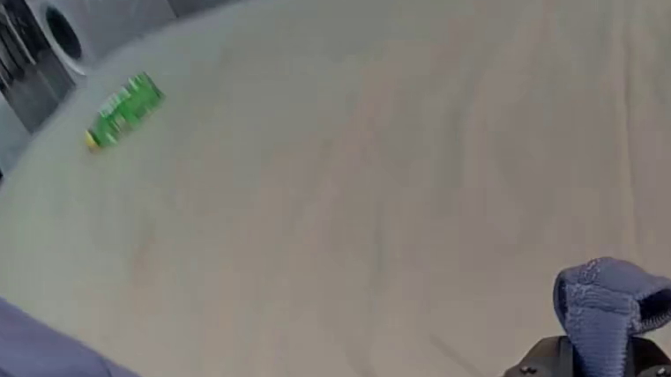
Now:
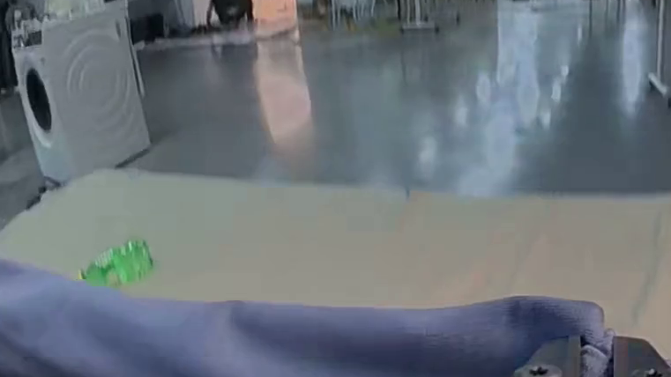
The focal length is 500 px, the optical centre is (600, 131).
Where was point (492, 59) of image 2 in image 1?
out of view
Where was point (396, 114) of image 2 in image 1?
out of view
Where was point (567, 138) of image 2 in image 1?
out of view
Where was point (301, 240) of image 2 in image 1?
[306, 20]
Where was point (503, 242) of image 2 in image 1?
out of view
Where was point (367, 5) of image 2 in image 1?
out of view
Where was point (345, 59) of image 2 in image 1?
out of view
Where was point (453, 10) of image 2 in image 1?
out of view
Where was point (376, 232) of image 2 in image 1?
out of view
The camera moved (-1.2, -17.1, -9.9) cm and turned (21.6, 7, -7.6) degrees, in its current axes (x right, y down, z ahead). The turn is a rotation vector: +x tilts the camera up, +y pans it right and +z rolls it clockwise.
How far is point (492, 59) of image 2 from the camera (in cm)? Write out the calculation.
Match in image 1: out of view, so can't triangulate
Estimated depth: about 399.3 cm
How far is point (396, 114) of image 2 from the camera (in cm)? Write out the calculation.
Match in image 1: out of view, so can't triangulate
Estimated depth: about 281.7 cm
